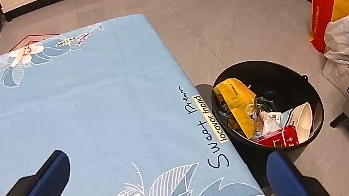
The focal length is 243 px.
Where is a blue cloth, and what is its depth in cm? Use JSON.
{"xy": [83, 115], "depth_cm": 43.1}
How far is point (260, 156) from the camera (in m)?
0.365
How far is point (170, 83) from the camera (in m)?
0.476
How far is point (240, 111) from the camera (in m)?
0.403
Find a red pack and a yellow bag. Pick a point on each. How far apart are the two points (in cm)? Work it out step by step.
Red pack: at (282, 136), depth ≈ 40.1 cm
Yellow bag: at (236, 103), depth ≈ 40.2 cm
Gap across the image ≈ 11.1 cm
Depth gap = 40.2 − 40.1 = 0.1 cm
Straight-line distance = √(gap across the image² + depth gap²) = √(11.1² + 0.1²) = 11.1 cm
